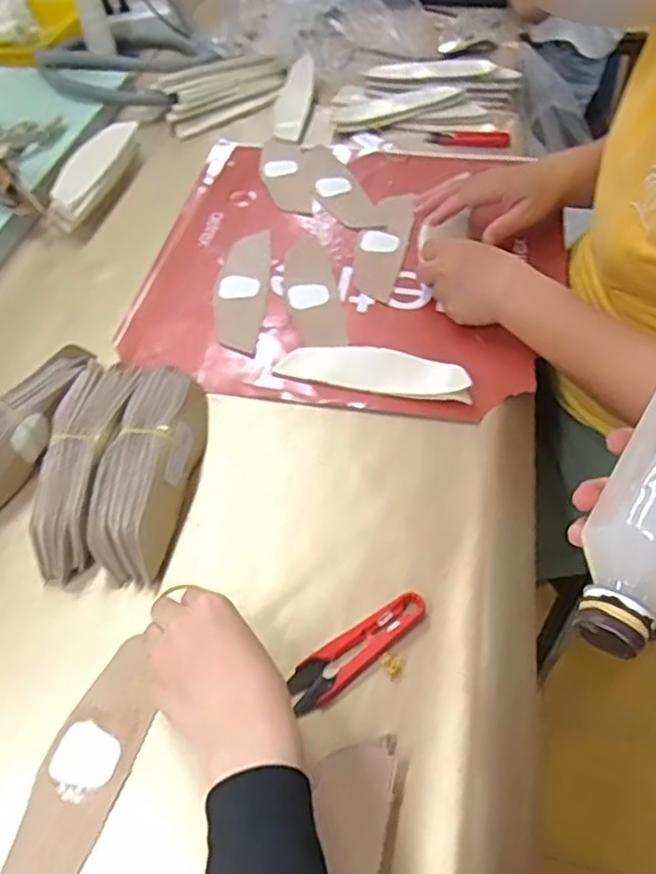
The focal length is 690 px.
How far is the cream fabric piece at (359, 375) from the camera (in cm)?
60.2
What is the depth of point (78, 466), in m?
0.501
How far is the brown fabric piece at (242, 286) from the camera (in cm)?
68.2
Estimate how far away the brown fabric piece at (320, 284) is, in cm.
68.0
